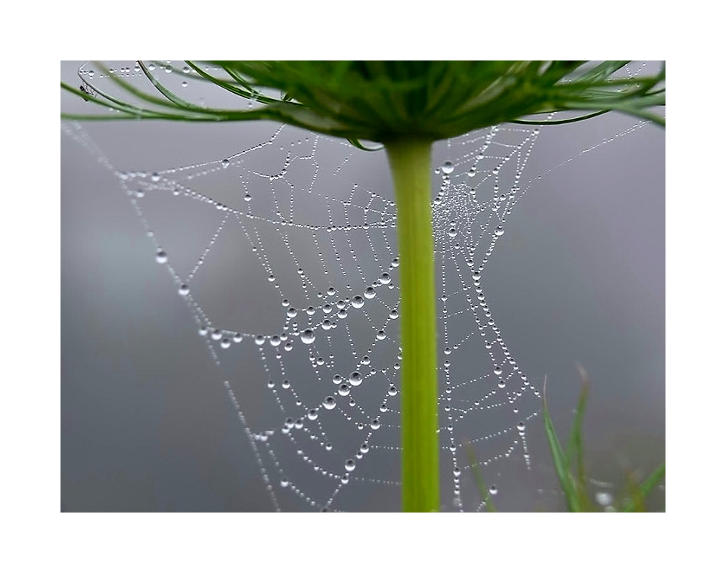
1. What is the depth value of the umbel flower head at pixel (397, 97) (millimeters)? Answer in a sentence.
The camera is separated from the umbel flower head at pixel (397, 97) by 115 mm.
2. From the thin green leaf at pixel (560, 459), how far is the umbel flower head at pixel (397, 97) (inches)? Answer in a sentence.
The distance of the thin green leaf at pixel (560, 459) from the umbel flower head at pixel (397, 97) is about 1.9 in.
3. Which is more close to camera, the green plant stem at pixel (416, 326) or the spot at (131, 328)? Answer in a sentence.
Out of the green plant stem at pixel (416, 326) and the spot at (131, 328), closest to the camera is the green plant stem at pixel (416, 326).
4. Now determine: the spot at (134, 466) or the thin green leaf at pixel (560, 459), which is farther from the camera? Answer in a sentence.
Between the spot at (134, 466) and the thin green leaf at pixel (560, 459), the more distant from the lens is the spot at (134, 466).
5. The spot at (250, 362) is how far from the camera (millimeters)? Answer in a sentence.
The spot at (250, 362) appears at a camera distance of 177 mm.
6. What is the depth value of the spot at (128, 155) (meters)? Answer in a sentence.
Measured from the camera, the spot at (128, 155) is 0.158 m away.
